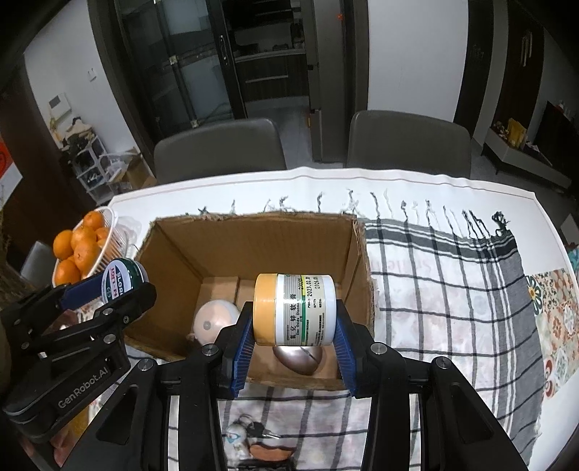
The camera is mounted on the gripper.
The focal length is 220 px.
Input: camera to the yellow-capped jar located at (294,309) distance pls
Output: approx. 9.7 cm
Input: Need depth of the cardboard box located at (253,239) from the camera.
Output: approx. 24.0 cm
Input: How far off is the spot at (281,109) from the spot at (208,144)?
Output: approx. 253.7 cm
